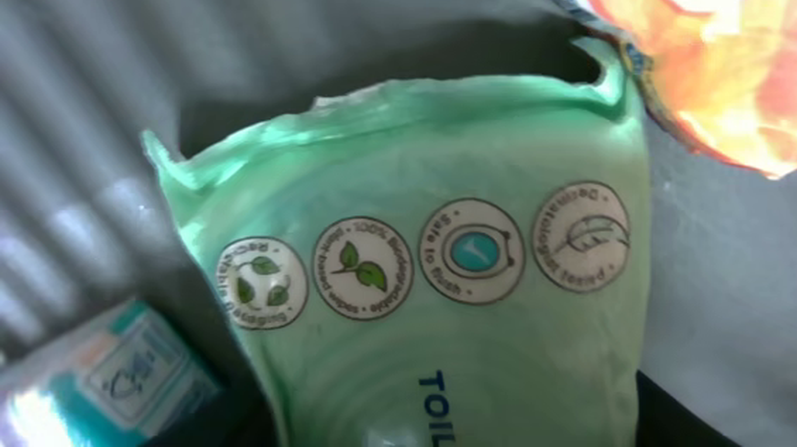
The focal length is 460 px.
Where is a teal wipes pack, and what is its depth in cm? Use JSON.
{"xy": [412, 222], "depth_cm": 6.1}
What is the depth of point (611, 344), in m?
0.062
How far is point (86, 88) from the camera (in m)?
0.078
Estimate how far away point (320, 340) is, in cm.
6.2
